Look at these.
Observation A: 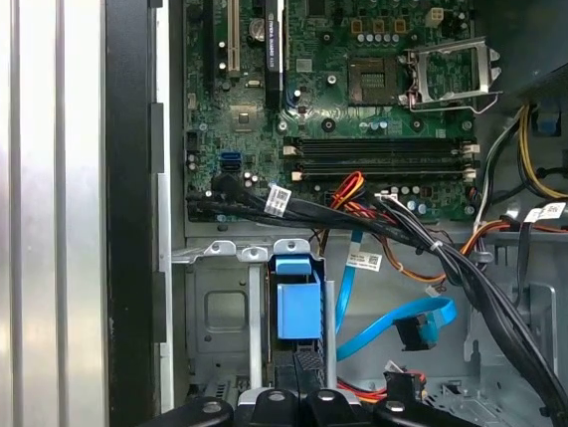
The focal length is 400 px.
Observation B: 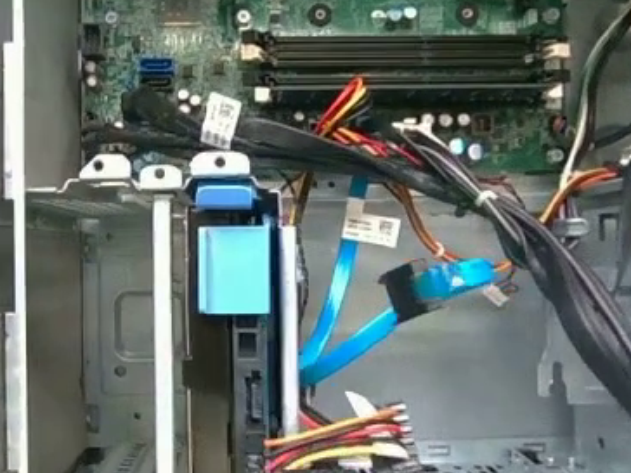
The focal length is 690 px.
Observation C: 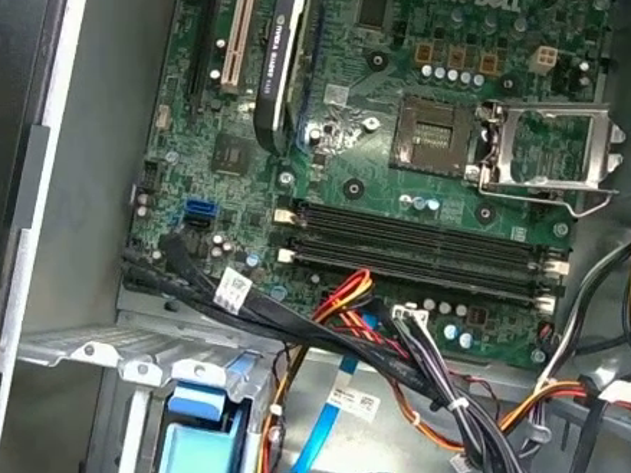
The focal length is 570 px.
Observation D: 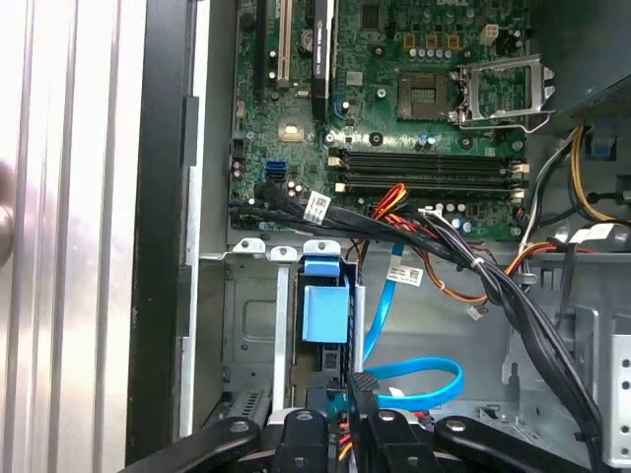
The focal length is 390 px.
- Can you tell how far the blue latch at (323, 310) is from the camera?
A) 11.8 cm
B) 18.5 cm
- B
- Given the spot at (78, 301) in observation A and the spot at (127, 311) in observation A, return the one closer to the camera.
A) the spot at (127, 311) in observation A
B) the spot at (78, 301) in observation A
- A
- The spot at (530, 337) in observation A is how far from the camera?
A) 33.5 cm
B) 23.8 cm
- B
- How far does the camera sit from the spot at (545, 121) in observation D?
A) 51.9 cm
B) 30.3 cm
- B
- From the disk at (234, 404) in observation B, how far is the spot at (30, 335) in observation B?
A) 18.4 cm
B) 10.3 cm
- B
